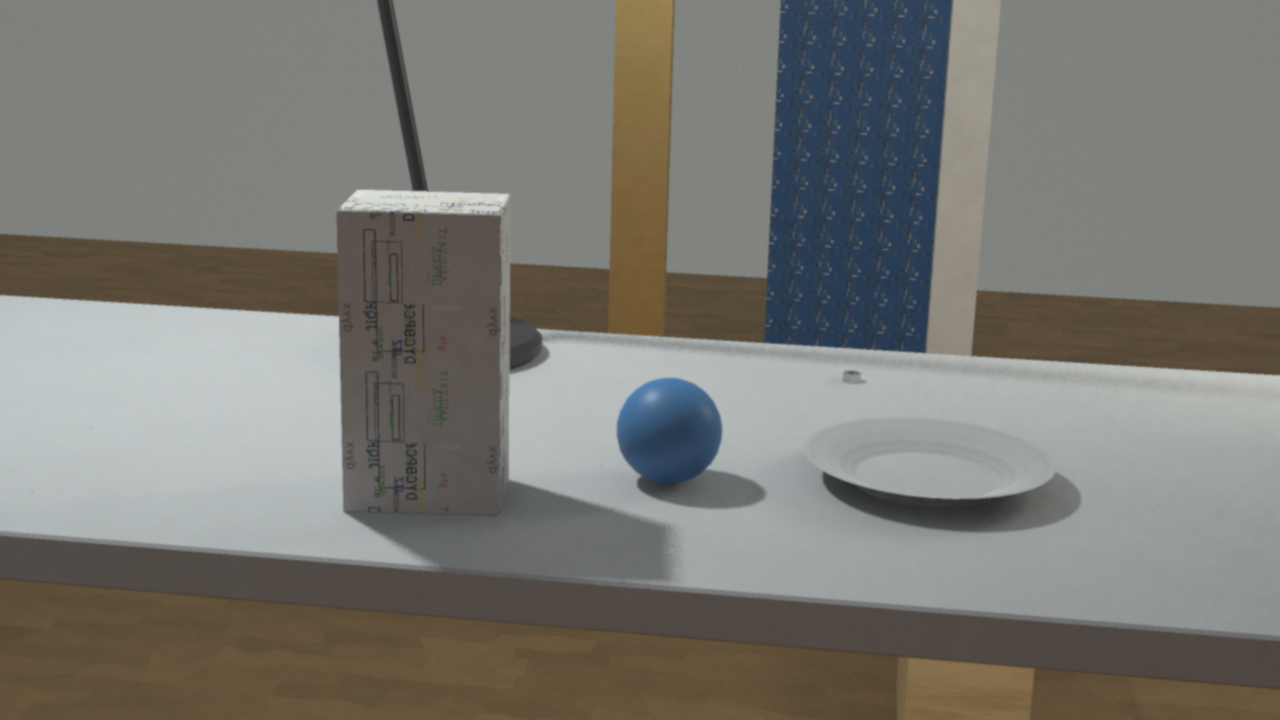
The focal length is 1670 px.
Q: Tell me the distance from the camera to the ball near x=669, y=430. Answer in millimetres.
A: 1018 mm.
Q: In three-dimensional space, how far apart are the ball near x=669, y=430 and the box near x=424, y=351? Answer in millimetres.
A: 159 mm.
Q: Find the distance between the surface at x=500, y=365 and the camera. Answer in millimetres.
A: 969 mm.
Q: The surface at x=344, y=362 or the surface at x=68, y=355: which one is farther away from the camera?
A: The surface at x=68, y=355.
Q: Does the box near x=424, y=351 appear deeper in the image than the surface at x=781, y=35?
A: No.
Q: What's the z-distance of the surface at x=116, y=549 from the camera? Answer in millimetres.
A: 940 mm.
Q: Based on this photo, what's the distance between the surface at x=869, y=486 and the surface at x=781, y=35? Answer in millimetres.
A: 3153 mm.
